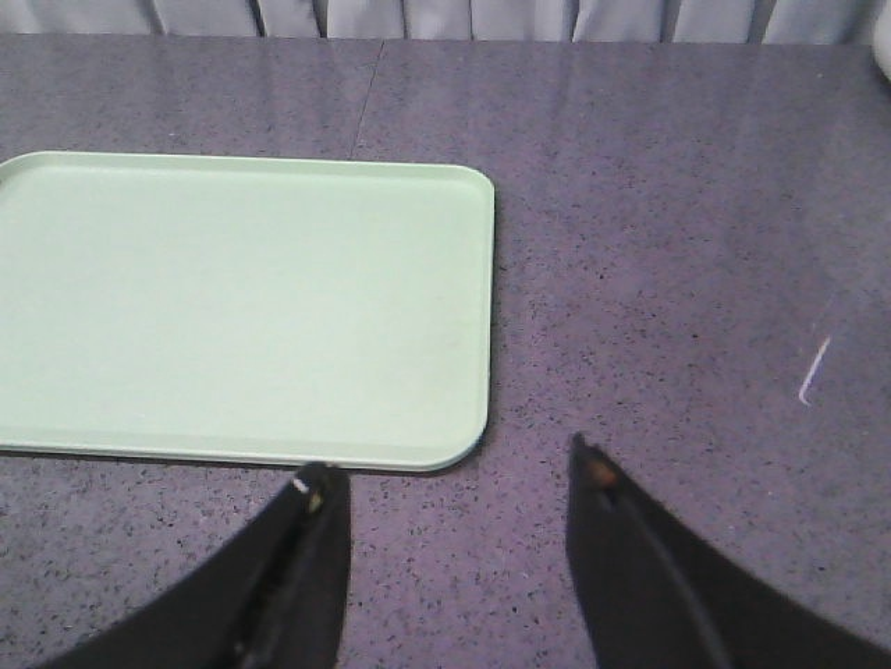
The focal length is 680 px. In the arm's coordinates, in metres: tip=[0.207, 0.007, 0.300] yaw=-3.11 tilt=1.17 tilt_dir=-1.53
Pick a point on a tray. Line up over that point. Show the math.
Tray: pixel (237, 310)
Spot straight below the gripper: below the image
Offset right in the image ≈ -0.134 m
Offset up in the image ≈ 0.243 m
Image right, in the arm's axes = (cos(yaw), sin(yaw)) = (cos(-3.11), sin(-3.11)) = (-1.000, -0.032)
Image up, in the arm's axes = (-sin(yaw), cos(yaw)) = (0.032, -1.000)
Move = offset right × image right + offset up × image up = -0.134 × (-1.000, -0.032) + 0.243 × (0.032, -1.000) = (0.142, -0.239) m
Target = tip + move = (0.207, 0.007) + (0.142, -0.239) = (0.349, -0.232) m
Distance to move = √(0.142² + (-0.239)²) = 0.278 m
Lined up before the move (within 0.02 m)? 0.278 ≥ 0.02, so no
